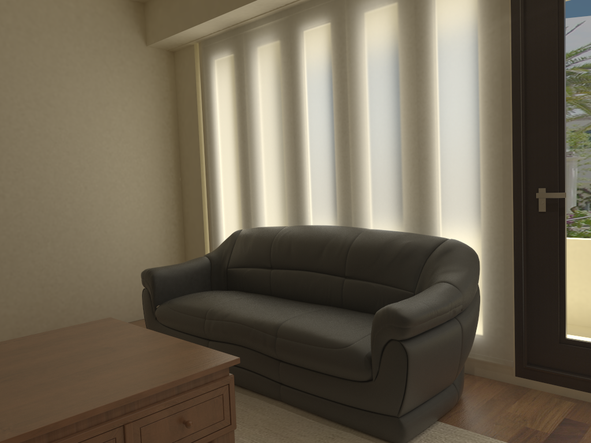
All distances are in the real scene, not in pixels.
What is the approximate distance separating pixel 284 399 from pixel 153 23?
3.66 meters

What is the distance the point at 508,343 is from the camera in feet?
9.79

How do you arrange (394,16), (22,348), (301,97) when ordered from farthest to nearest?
(301,97) > (394,16) > (22,348)

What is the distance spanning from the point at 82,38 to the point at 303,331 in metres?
3.36

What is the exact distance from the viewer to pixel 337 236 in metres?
3.38

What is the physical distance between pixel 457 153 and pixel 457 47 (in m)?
0.63

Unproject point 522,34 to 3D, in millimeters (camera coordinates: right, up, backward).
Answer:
(1248, 1026, -2813)

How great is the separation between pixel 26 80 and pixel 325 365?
3356mm

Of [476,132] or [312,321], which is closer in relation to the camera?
[312,321]

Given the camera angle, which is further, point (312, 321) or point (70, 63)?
point (70, 63)

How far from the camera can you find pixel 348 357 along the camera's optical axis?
8.13 feet

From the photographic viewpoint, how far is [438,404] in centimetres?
254

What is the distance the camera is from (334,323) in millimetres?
2770

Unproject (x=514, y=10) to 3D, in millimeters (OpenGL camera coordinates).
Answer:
(1213, 1168, -2834)

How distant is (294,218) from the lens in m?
4.10

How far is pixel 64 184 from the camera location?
4.36m

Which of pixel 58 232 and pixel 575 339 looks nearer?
pixel 575 339

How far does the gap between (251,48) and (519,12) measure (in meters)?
2.20

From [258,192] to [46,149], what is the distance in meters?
1.79

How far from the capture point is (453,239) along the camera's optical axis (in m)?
2.99

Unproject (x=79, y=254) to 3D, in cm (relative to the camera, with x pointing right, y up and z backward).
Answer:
(-188, -28, -446)

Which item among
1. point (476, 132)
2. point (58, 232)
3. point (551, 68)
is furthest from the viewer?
point (58, 232)

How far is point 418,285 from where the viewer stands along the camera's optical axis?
2888 millimetres
